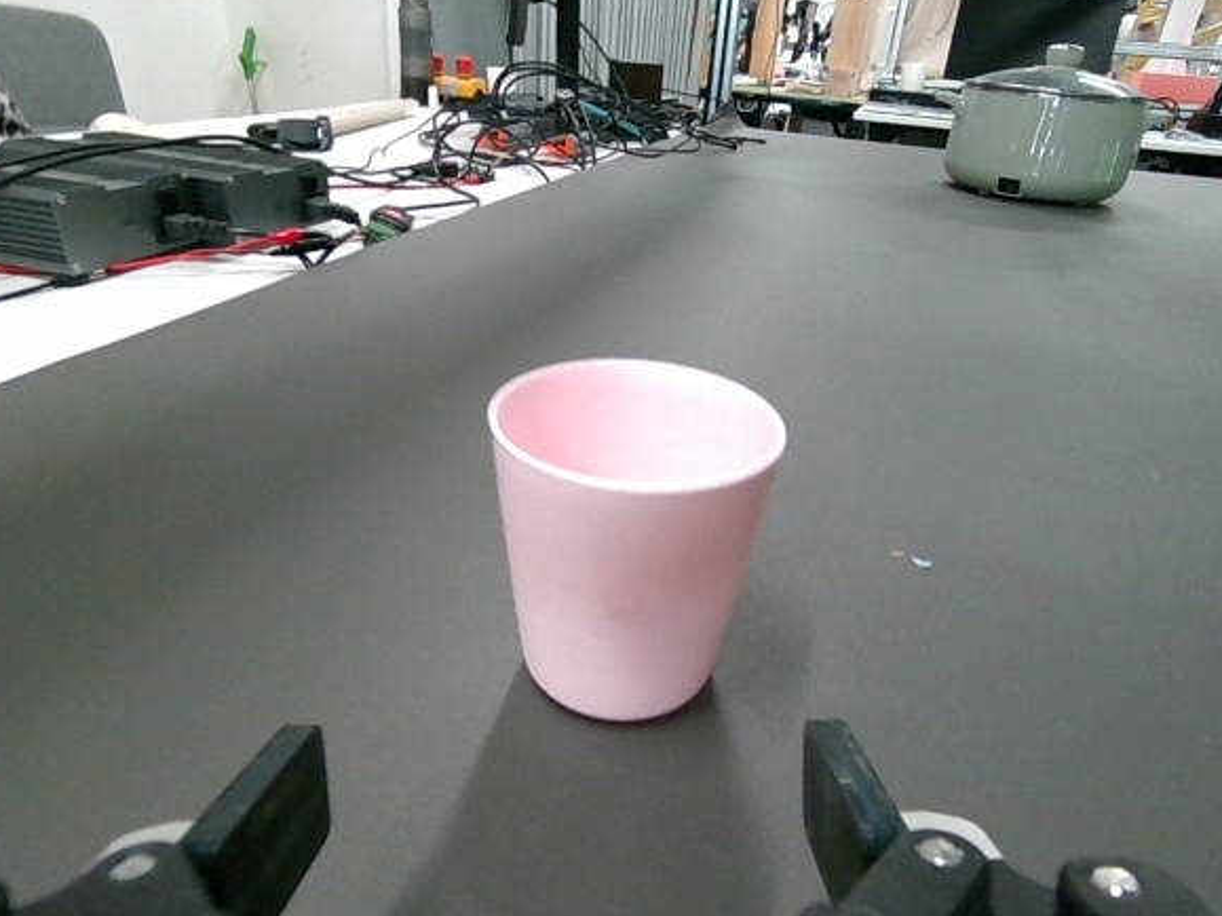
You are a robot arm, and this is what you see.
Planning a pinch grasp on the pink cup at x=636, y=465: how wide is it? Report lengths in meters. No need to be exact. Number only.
0.07

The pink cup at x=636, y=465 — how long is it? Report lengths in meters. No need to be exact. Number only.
0.10

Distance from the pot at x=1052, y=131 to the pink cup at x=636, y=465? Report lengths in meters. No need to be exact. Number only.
1.06

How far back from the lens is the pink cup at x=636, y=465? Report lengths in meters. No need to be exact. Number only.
0.25

